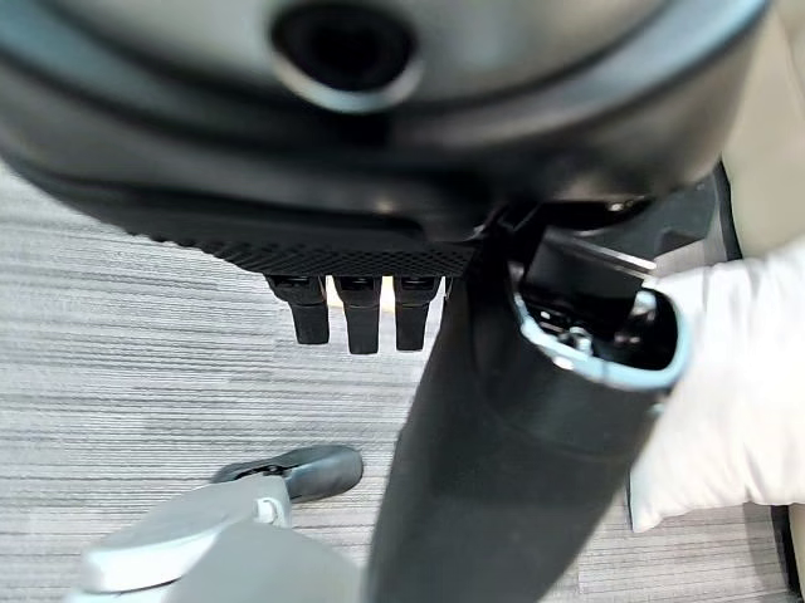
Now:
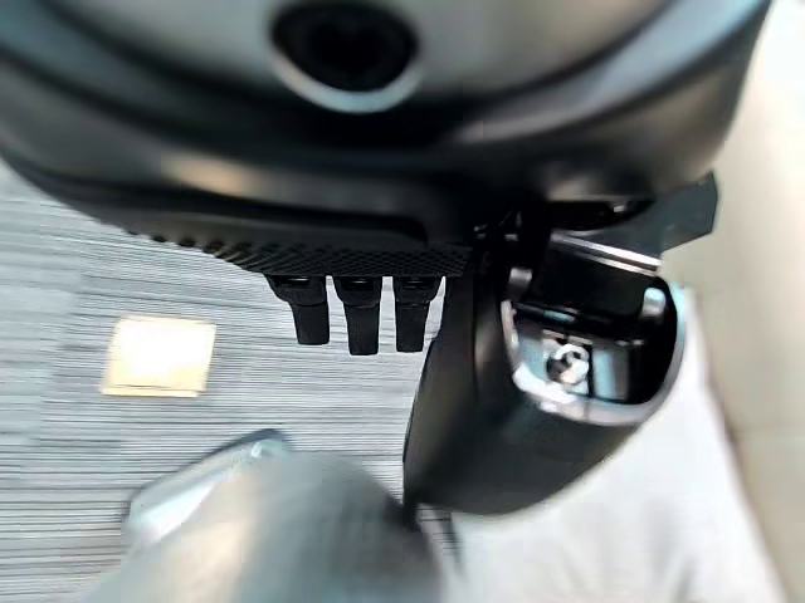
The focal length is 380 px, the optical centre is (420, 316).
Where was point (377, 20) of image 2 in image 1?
on the gripper
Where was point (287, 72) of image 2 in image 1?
on the gripper
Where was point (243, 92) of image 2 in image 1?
on the gripper
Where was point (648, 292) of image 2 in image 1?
on the gripper
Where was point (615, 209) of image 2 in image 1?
on the gripper
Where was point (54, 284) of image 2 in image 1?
hidden
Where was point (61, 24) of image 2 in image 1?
on the gripper
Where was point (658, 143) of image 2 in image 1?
on the gripper
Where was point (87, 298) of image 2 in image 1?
hidden
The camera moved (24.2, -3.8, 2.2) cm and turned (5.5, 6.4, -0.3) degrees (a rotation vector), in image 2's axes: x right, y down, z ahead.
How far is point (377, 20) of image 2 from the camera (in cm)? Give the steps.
In image 1: it moves with the camera, so can't triangulate
Depth by eye ≈ 4.1 cm
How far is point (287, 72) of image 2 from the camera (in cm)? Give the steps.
In image 1: it moves with the camera, so can't triangulate
Depth by eye ≈ 4.5 cm
